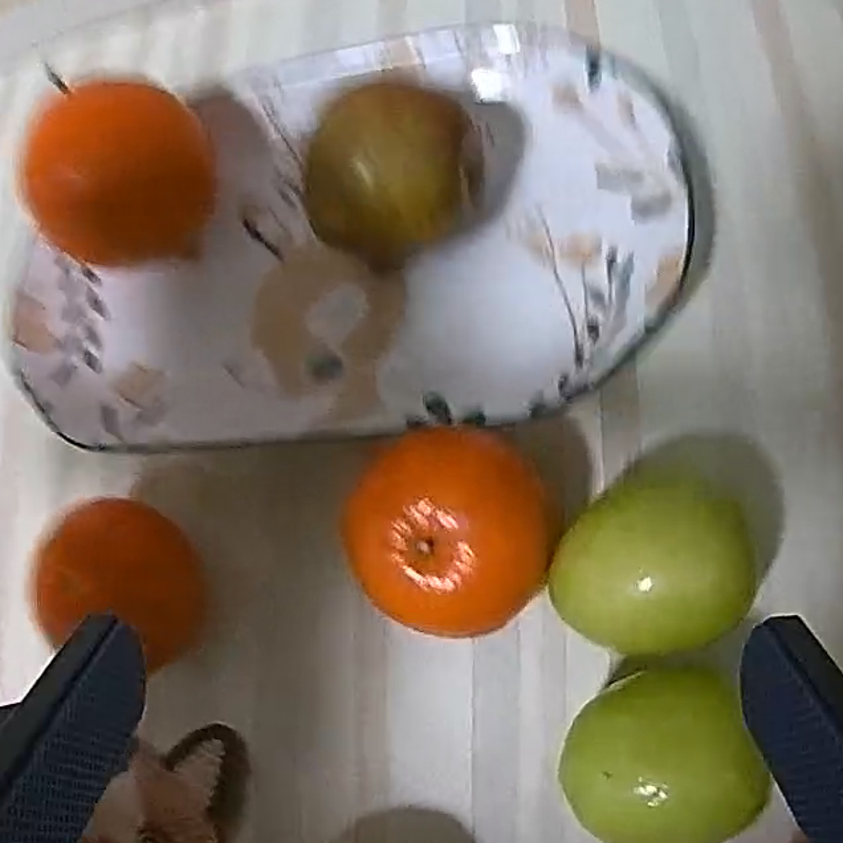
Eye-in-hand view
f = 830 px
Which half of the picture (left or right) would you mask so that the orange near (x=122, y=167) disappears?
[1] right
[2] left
2
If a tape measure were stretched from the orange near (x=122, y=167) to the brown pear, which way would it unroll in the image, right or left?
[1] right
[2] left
1
